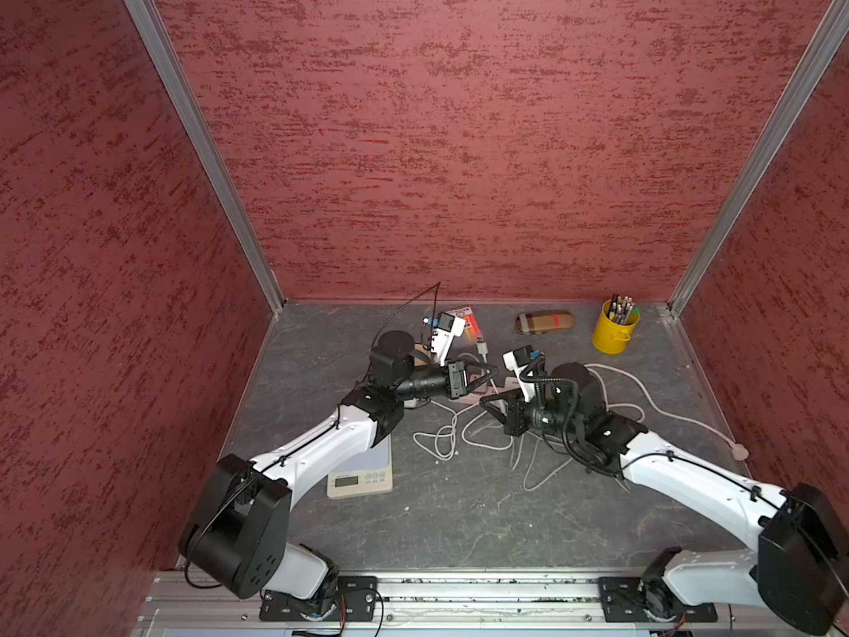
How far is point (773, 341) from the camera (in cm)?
89.2
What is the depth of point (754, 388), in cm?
95.5
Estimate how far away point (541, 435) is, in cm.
72.2
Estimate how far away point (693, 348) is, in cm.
119.6
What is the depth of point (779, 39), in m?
0.760
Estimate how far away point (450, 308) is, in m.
1.204
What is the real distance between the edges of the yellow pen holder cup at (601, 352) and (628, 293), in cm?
19.3
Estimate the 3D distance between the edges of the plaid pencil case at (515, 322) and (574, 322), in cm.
16.7
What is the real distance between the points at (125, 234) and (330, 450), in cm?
53.5
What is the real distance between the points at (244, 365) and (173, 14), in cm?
73.5
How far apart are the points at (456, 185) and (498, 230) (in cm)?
16.1
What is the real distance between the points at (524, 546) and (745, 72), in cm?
101.1
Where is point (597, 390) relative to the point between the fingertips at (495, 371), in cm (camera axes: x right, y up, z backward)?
13.8, -1.8, 13.9
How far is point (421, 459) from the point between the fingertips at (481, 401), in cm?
24.4
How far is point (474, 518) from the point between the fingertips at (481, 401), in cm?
26.0
